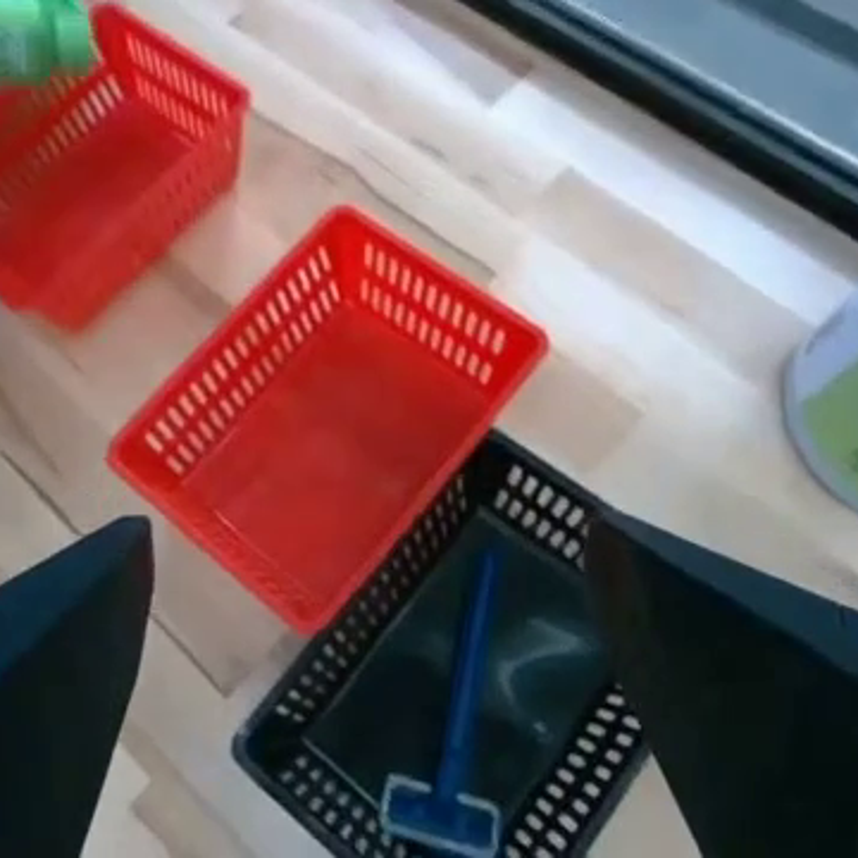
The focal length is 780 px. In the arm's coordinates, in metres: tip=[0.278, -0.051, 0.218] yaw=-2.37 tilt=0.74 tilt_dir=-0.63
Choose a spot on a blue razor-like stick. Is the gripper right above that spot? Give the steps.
Blue razor-like stick: at (456, 713)
Going straight down, the gripper lands at: (424, 670)
Offset right in the picture ≈ 0.012 m
Offset up in the picture ≈ -0.017 m
Picture right, in the arm's axes = (cos(yaw), sin(yaw)) = (cos(-2.37), sin(-2.37)) = (-0.717, -0.697)
Picture up, in the arm's axes = (-sin(yaw), cos(yaw)) = (0.697, -0.717)
Move = offset right × picture right + offset up × picture up = 0.012 × (-0.717, -0.697) + (-0.017) × (0.697, -0.717) = (-0.020, 0.004) m
New position = tip + move = (0.278, -0.051) + (-0.020, 0.004) = (0.258, -0.047) m
Length of the move = √((-0.020)² + 0.004²) = 0.02040 m
Lined up (within 0.02 m)? 0.02040 ≥ 0.02, so no
